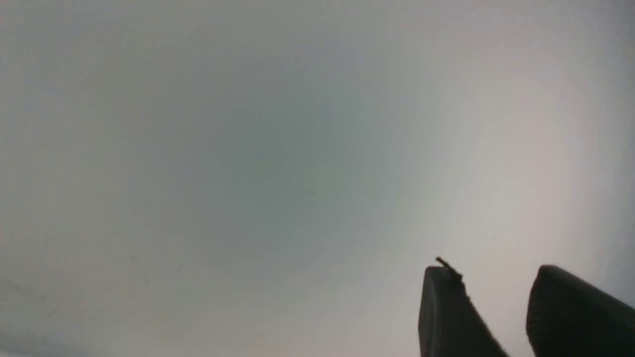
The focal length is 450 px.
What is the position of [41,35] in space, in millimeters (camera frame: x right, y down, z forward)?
(-274, -146, 441)

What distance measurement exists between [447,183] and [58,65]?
1.467 ft

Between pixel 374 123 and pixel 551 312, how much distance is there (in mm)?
427

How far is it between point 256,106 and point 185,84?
7.7 cm

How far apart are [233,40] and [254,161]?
0.13 meters

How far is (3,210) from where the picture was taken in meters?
0.48

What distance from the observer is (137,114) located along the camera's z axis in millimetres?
474

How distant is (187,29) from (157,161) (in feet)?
0.47

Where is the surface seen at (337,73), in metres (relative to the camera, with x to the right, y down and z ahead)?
(0.018, -0.122, 0.495)

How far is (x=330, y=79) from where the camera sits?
0.49 metres

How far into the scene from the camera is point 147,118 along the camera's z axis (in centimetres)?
47.6

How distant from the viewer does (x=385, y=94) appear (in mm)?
510

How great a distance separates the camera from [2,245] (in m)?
0.49

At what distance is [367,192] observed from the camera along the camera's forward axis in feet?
1.76

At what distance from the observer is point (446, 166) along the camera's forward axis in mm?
545

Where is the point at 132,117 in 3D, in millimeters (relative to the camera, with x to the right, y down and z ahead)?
(-199, -71, 475)

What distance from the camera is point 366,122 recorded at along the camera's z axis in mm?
515

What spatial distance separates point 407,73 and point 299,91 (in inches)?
4.86
